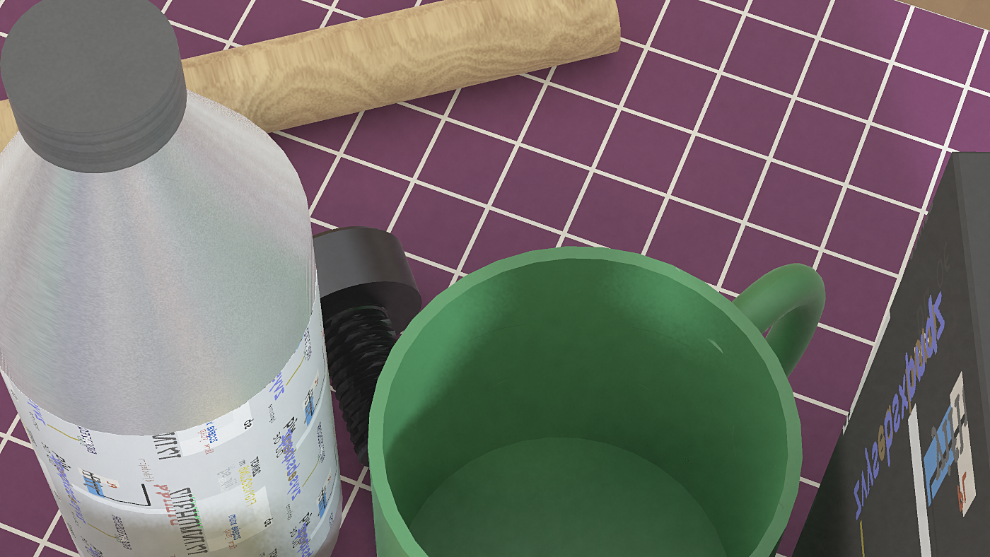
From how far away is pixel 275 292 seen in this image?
1.303 ft

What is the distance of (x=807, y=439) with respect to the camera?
21.31 inches

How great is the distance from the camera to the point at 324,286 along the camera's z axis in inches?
20.39

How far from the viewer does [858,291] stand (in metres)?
0.562

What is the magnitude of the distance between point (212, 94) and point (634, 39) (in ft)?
0.406

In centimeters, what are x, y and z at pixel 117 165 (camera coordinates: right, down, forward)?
(-6.4, -1.9, 35.7)

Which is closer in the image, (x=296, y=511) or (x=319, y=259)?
(x=296, y=511)

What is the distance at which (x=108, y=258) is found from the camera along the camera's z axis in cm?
37.5

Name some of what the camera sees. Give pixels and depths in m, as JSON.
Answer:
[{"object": "mug", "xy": [592, 412], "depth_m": 0.521}]

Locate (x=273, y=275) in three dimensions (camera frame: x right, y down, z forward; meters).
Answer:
(-0.042, -0.001, 0.396)

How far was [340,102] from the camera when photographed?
570mm

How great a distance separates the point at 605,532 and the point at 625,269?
0.095 meters

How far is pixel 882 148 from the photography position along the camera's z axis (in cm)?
58.4

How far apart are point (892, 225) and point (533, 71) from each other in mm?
108

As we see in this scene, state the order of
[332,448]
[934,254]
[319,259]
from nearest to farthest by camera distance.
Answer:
[934,254] → [332,448] → [319,259]

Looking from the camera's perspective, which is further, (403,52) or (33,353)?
(403,52)

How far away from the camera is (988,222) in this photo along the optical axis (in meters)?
0.335

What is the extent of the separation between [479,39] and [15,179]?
215 mm
